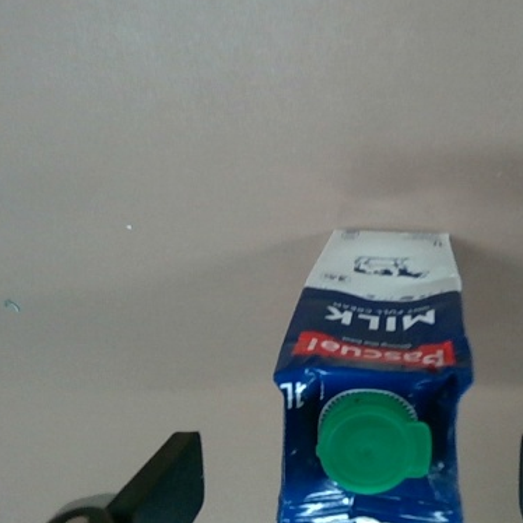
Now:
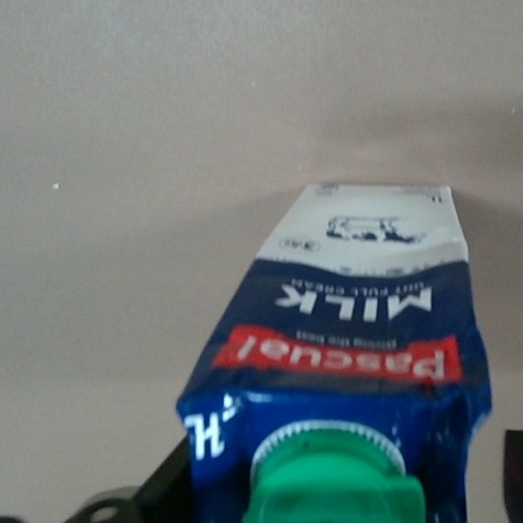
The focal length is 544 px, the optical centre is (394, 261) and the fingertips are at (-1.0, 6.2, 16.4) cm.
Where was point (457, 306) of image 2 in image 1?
[452, 321]
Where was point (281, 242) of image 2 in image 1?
[322, 275]
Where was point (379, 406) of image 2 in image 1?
[402, 379]
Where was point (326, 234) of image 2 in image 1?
[354, 270]
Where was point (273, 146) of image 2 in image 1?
[307, 199]
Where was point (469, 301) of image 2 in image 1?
[460, 317]
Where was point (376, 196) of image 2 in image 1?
[390, 240]
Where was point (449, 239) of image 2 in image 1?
[447, 275]
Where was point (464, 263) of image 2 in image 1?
[458, 292]
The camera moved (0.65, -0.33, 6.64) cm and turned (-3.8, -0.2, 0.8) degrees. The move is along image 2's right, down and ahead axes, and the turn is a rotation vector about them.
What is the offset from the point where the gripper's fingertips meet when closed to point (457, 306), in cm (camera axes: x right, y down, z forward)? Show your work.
In image 1: (452, 321)
Lens distortion: small
With the camera's turn undone = (452, 321) rotated by (3.8, 0.2, -0.8) degrees = (454, 284)
Disparity in y = 284 - 306 = -22 px
Pixels from centre = 284 - 261 = 23 px
Depth = (focal length * move down - pixels from centre * move ahead) / disparity = (544 * (-0.33) - 23 * 6.64) / (-22) = (-179.52 - 152.72) / (-22) = -332.24 / (-22) = 15.1 cm
Right of the camera = (x - centre x) * depth / focal length = (457 - 394) * 15.1 / 544 = 1.7 cm
Down from the camera = (y - centre y) * depth / focal length = (306 - 261) * 15.1 / 544 = 1.2 cm
From the fingertips = (right, down, depth) - fingertips = (1.7, 1.2, 15.1) - (-1.0, 6.2, 16.4) = (2.7, -5.0, -1.3) cm
Between the fingers? no
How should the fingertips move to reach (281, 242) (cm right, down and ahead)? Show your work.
In image 1: (322, 275)
Lens distortion: small
With the camera's turn undone = (322, 275) rotated by (3.8, 0.2, -0.8) degrees = (324, 240)
Disparity in x = 324 - 281 = 43 px
Pixels from centre = 324 - 394 = -70 px
Depth = (focal length * move right - pixels from centre * move ahead) / disparity = (544 * 0.65 - (-70) * 6.64) / 43 = (353.6 - (-464.8)) / 43 = 818.4 / 43 = 19.0 cm
Right of the camera = (x - centre x) * depth / focal length = (281 - 394) * 19.0 / 544 = -3.9 cm
Down from the camera = (y - centre y) * depth / focal length = (242 - 261) * 19.0 / 544 = -0.7 cm
From the fingertips = (right, down, depth) - fingertips = (-3.9, -0.7, 19.0) - (-1.0, 6.2, 16.4) = (-2.9, -6.9, 2.6) cm
Between the fingers? no
